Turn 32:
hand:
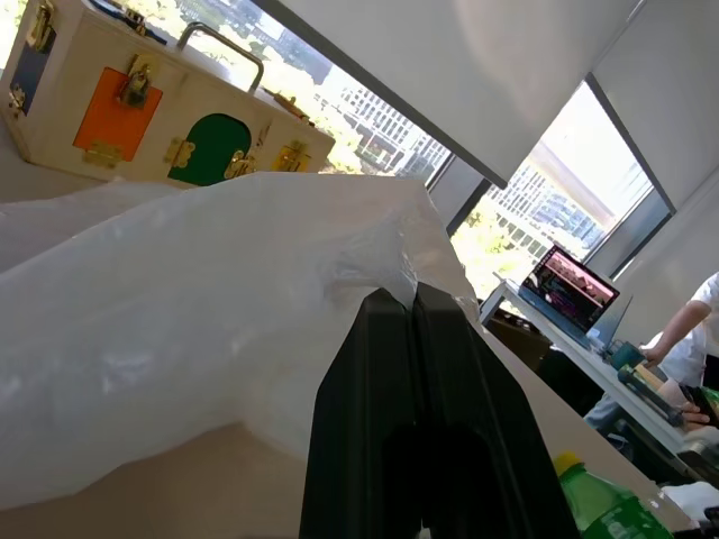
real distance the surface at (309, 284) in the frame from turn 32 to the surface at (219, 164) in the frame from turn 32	40.1 centimetres.
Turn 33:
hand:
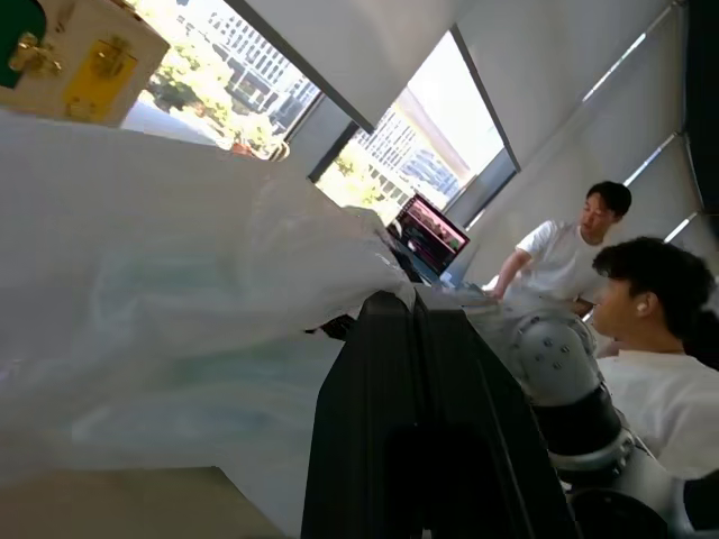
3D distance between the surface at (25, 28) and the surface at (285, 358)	42.5 centimetres.
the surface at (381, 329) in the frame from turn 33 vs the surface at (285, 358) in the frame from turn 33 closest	The surface at (381, 329) in the frame from turn 33.
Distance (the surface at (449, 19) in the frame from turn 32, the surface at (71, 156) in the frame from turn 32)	93.9 centimetres.
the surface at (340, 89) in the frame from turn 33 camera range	127.8 centimetres.
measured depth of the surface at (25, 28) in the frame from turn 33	36.7 centimetres.
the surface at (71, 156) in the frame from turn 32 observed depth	36.5 centimetres.
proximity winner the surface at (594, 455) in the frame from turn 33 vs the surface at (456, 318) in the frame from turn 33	The surface at (456, 318) in the frame from turn 33.
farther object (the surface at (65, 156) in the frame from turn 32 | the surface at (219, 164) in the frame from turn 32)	The surface at (219, 164) in the frame from turn 32.
